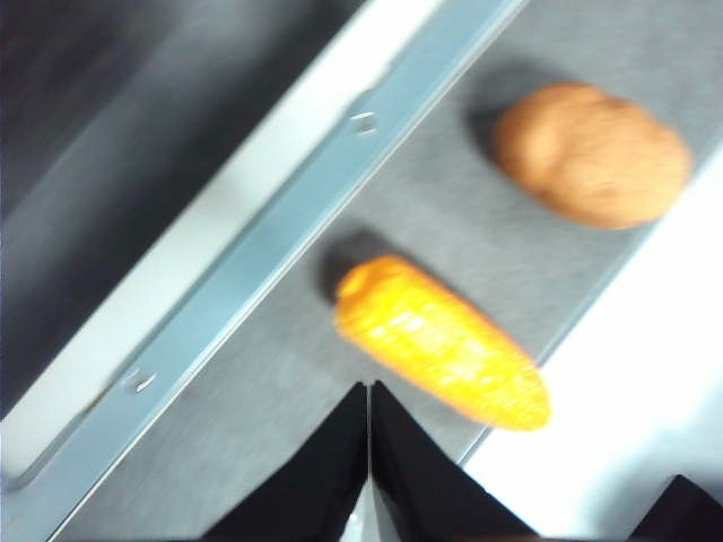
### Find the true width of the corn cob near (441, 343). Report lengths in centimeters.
The corn cob near (441, 343): about 4.4 centimeters.

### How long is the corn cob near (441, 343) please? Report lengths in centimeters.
It comes to about 12.1 centimeters.

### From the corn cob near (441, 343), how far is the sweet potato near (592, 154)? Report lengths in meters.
My estimate is 0.103 meters.

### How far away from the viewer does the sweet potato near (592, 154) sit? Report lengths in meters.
About 0.217 meters.

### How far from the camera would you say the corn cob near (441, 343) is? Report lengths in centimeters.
Looks like 22.6 centimeters.

